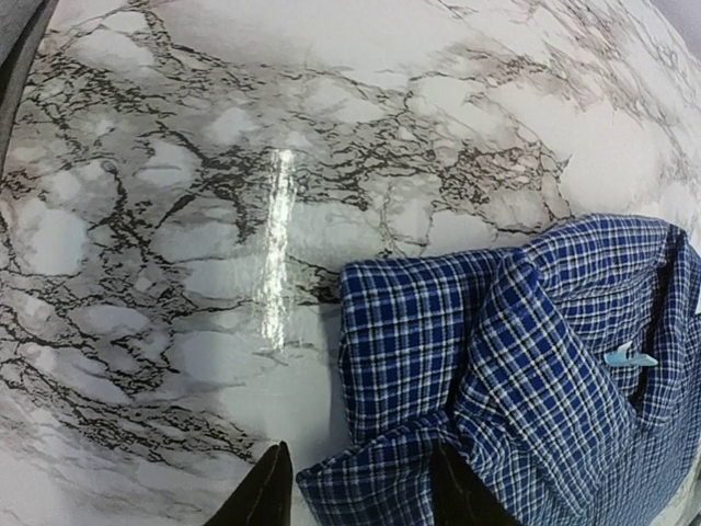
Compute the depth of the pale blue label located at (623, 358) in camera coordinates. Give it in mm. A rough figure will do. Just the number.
132

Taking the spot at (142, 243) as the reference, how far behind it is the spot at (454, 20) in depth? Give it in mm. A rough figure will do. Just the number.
44

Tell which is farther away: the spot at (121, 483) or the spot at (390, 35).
spot at (390, 35)

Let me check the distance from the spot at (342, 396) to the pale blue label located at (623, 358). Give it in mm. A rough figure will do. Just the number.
124

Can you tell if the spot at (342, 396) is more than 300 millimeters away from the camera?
No

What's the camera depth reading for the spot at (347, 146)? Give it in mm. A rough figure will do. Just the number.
124

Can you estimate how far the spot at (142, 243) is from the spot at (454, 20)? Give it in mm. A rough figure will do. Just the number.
163

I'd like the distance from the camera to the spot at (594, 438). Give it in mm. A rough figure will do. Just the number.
111

